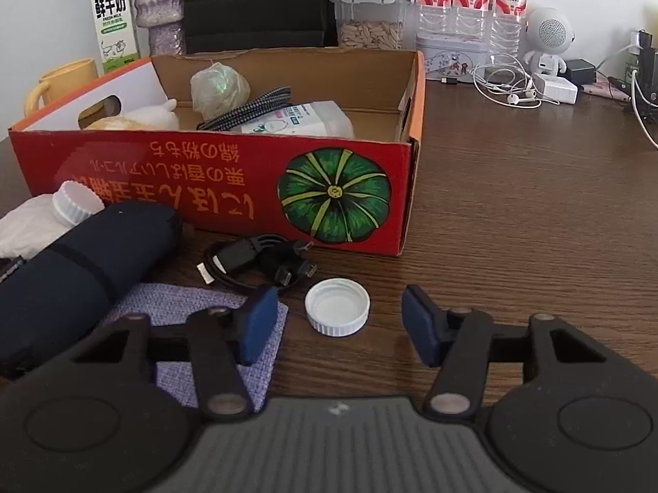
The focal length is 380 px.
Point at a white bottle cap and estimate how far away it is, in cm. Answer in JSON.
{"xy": [336, 306], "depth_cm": 17.6}
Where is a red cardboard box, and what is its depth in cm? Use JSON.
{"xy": [217, 175], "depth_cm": 20.3}
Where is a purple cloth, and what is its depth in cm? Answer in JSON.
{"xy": [177, 305], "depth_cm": 17.1}
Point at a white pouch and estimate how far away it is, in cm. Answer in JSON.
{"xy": [17, 227], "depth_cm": 20.3}
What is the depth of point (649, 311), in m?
0.163
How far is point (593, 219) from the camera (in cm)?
24.0
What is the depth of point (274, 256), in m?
0.197
